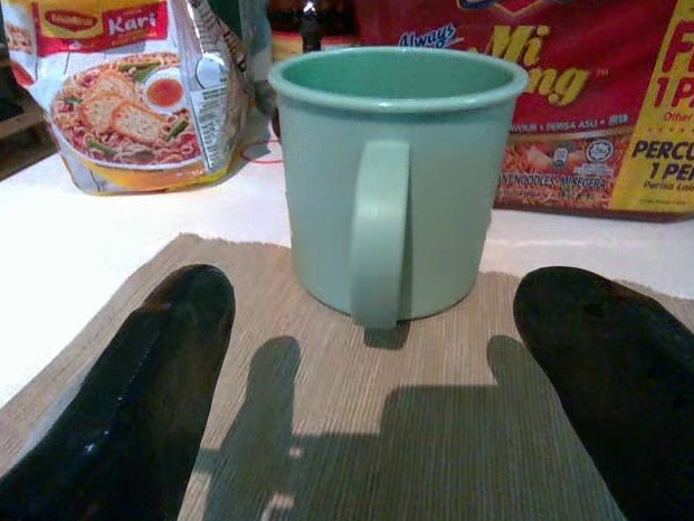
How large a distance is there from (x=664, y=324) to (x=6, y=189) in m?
0.316

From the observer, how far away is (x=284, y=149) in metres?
0.151

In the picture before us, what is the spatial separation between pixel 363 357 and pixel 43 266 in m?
0.150

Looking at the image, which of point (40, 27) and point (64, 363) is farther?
point (40, 27)

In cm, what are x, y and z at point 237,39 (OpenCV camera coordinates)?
(-6.8, -13.7, 27.6)

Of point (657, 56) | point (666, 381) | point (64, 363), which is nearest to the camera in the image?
point (666, 381)

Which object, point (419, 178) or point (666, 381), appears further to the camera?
point (419, 178)

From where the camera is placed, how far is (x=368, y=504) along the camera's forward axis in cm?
11.0

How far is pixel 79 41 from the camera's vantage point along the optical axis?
0.741ft

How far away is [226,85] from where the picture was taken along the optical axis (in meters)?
0.236

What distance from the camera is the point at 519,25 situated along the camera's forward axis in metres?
0.186

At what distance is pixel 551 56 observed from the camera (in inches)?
7.41

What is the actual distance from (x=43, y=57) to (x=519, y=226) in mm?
249

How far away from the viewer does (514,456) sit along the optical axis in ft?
0.393

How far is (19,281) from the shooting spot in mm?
188

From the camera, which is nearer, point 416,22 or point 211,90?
point 416,22

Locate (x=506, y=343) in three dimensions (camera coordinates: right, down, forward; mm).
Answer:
(54, 28, 153)

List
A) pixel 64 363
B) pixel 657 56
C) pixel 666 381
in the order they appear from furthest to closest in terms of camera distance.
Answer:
pixel 657 56
pixel 64 363
pixel 666 381

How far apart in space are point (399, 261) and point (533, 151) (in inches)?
5.15

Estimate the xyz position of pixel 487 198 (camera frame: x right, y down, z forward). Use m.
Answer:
(0.047, -0.021, 0.150)

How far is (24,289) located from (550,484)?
0.201 m

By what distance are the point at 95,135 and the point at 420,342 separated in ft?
0.640

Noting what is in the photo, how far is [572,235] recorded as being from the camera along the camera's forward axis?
21.0 centimetres
